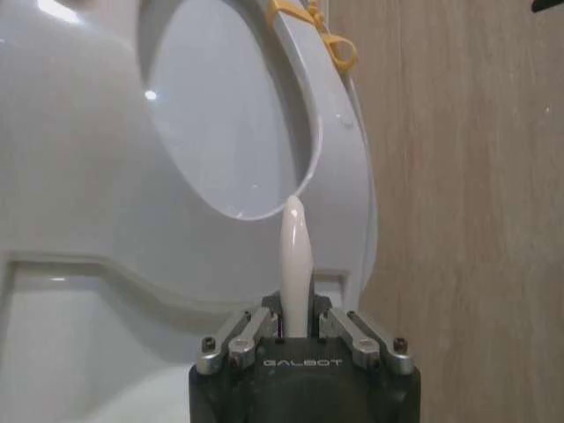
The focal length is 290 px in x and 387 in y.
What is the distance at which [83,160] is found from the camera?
211 millimetres

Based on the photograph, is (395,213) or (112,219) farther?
(395,213)

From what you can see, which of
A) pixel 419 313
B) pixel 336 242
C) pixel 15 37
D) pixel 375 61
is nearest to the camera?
pixel 15 37

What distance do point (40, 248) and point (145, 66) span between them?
18.6 cm

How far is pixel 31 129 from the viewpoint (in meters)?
0.195

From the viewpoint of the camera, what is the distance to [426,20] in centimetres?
68.9

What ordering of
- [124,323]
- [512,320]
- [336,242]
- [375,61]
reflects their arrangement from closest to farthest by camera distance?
[124,323] < [336,242] < [512,320] < [375,61]

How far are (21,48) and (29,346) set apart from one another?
15.6 centimetres

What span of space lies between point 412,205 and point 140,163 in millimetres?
583

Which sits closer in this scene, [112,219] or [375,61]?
[112,219]

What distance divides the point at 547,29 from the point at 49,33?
0.699m

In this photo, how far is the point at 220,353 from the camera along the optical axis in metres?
0.119

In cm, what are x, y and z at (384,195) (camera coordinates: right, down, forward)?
(25.0, -3.5, 71.3)

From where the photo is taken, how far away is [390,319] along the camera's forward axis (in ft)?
2.127

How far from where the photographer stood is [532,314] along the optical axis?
0.450 meters

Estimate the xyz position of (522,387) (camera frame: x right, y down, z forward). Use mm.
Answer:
(377, 207, 447)

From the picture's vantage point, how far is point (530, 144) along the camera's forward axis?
481 millimetres

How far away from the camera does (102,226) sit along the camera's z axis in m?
0.221

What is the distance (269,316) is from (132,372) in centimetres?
15.9

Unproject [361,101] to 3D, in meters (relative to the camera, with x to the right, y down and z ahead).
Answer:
(0.220, -0.240, 0.814)

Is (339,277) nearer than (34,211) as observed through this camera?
No

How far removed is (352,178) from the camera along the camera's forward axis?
364 millimetres

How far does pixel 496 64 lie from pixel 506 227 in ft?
0.787
